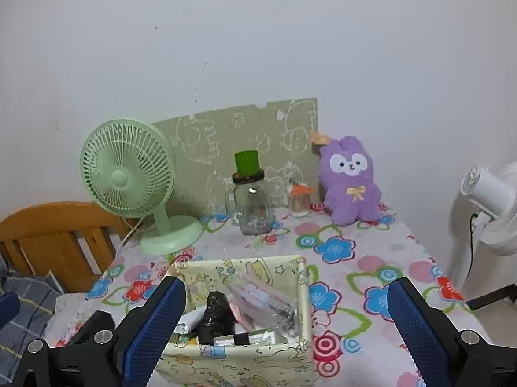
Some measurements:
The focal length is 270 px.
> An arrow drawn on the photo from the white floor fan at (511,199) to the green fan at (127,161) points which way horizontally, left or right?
left
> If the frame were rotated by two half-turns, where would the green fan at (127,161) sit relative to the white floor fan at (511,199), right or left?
left
